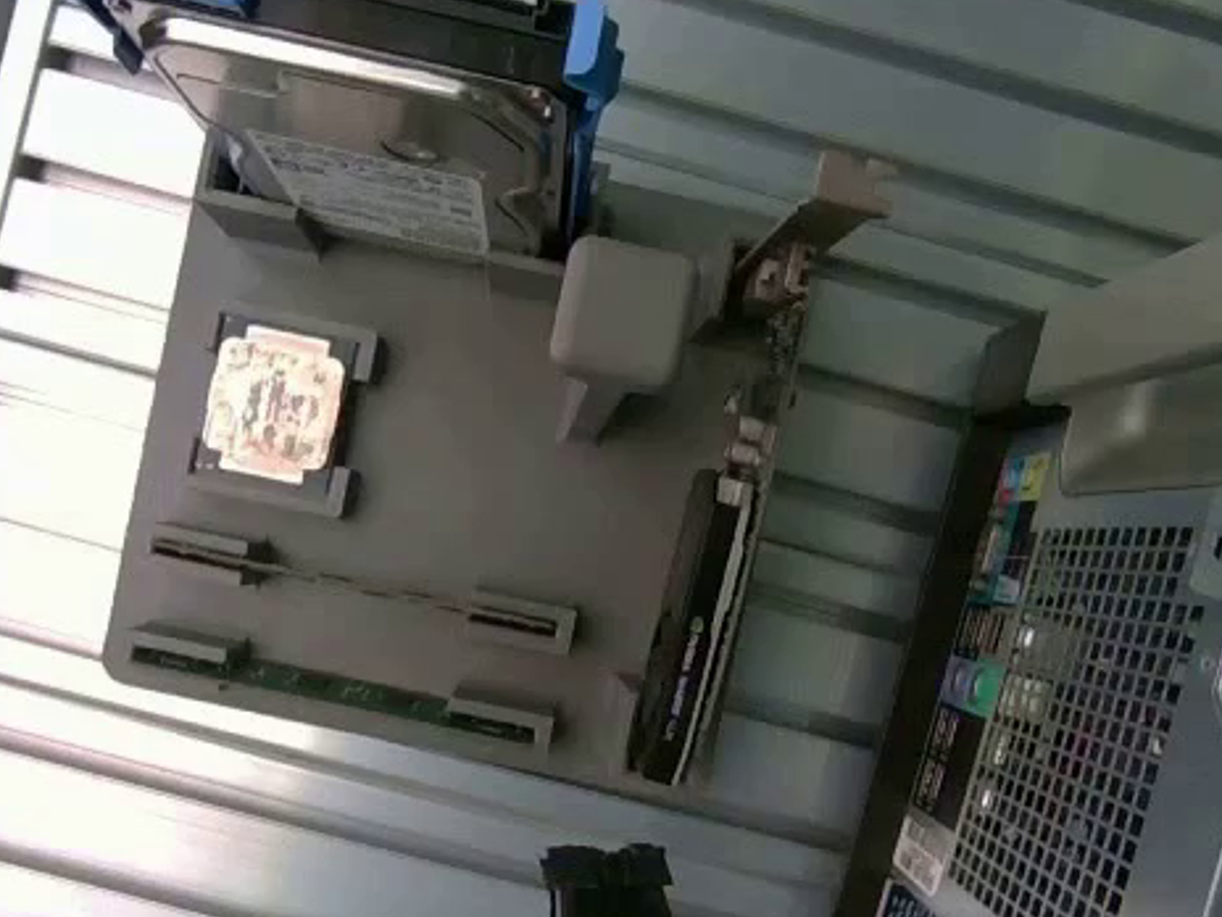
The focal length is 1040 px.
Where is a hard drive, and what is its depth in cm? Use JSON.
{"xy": [417, 111], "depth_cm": 23.0}
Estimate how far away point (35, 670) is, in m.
0.372
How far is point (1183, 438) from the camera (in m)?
0.250
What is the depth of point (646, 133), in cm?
36.8
